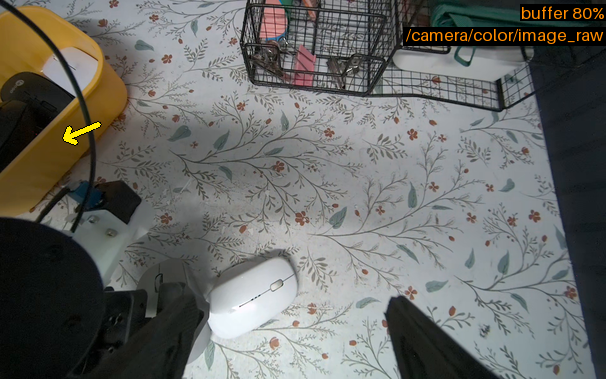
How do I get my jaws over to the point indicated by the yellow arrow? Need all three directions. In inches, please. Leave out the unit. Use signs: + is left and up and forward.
11.2, 0.8, 7.6

